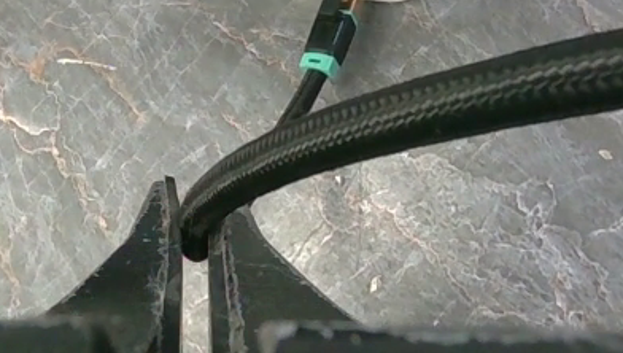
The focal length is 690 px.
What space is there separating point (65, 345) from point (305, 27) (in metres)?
0.226

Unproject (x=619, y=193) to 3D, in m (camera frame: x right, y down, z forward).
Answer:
(0.082, 0.004, 0.202)

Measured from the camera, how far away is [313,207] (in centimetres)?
23.2

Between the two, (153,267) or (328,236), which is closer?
(153,267)

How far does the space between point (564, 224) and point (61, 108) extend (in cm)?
19.8

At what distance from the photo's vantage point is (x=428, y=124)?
0.080 metres

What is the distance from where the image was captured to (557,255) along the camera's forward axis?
204 mm

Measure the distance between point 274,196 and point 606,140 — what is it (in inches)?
4.00

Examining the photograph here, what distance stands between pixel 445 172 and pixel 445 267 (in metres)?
0.029

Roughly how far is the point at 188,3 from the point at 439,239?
0.450 ft

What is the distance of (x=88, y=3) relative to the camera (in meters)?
0.294

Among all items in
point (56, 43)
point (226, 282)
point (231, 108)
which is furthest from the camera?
point (56, 43)

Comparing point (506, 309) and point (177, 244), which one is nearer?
point (177, 244)

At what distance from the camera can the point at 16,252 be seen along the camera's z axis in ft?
0.896

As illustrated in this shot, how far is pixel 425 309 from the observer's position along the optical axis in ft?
0.695

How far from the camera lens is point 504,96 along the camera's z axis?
2.97 inches

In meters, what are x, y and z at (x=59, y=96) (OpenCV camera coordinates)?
(-0.110, -0.035, 0.286)

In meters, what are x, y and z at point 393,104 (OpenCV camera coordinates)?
(0.009, -0.009, 0.082)

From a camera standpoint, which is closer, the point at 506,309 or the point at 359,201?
the point at 506,309

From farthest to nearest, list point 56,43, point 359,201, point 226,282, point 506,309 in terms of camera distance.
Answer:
point 56,43 > point 359,201 > point 506,309 > point 226,282

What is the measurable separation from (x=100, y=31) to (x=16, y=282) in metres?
0.112

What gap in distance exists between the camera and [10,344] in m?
0.033

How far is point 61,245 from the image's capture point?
0.871ft
